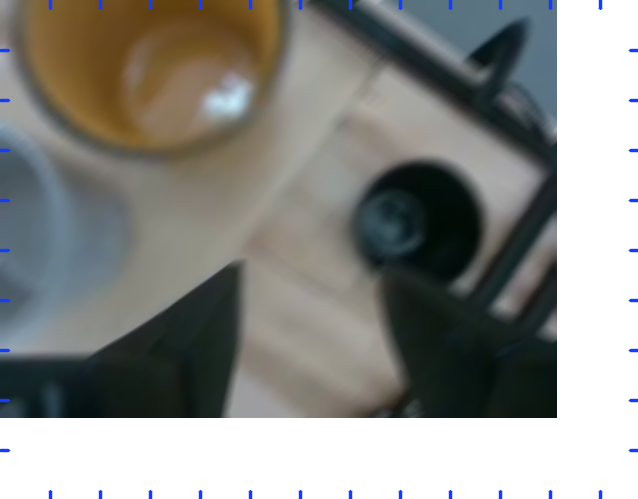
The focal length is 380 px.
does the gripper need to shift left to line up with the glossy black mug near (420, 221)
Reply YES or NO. NO
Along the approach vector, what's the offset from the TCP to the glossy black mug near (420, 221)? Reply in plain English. In the gripper's forward direction, the gap from the tips to the glossy black mug near (420, 221) measures 264 millimetres.
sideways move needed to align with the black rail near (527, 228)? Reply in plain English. For the fingers to line up with the black rail near (527, 228), the hand should shift 247 millimetres to the right.
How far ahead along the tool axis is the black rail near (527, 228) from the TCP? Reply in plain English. The black rail near (527, 228) lies ahead of the gripper tips, along the gripper axis, by 258 millimetres.
